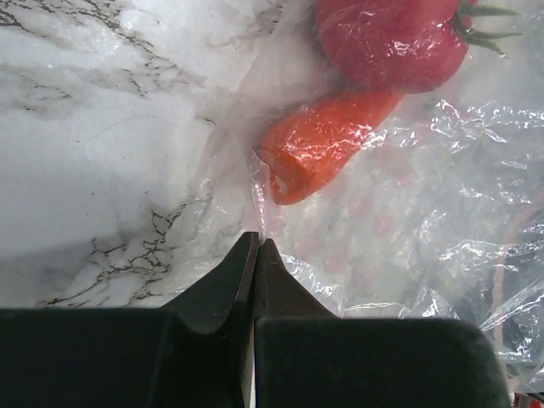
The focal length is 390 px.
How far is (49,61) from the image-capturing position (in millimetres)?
118

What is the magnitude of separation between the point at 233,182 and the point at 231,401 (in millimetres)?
118

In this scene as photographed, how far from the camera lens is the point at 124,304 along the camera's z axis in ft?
0.516

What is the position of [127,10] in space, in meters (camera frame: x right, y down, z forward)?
(-0.049, -0.066, 0.131)

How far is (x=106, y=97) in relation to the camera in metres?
0.133

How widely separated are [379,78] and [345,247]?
0.312 ft

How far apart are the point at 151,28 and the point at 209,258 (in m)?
0.101

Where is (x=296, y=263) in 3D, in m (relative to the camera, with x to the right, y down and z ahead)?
(0.013, 0.031, 0.202)

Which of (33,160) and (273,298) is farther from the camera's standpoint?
(33,160)

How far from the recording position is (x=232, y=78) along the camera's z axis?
0.168 metres

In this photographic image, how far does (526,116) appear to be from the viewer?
0.256 meters

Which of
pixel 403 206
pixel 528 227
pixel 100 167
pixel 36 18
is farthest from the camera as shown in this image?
pixel 528 227

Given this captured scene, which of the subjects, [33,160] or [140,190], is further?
[140,190]

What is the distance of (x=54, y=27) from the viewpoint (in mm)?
117

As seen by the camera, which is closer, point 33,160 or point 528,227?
point 33,160

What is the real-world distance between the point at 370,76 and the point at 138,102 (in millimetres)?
96

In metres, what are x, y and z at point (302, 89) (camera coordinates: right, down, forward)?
(0.014, -0.050, 0.170)

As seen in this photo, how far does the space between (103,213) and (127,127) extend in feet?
0.107

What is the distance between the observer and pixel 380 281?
24.3 cm

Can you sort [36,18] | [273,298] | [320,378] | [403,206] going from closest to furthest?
1. [320,378]
2. [273,298]
3. [36,18]
4. [403,206]

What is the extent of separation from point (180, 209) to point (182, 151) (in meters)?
0.025

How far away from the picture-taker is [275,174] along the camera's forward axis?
0.165 meters

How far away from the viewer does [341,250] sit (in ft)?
0.717
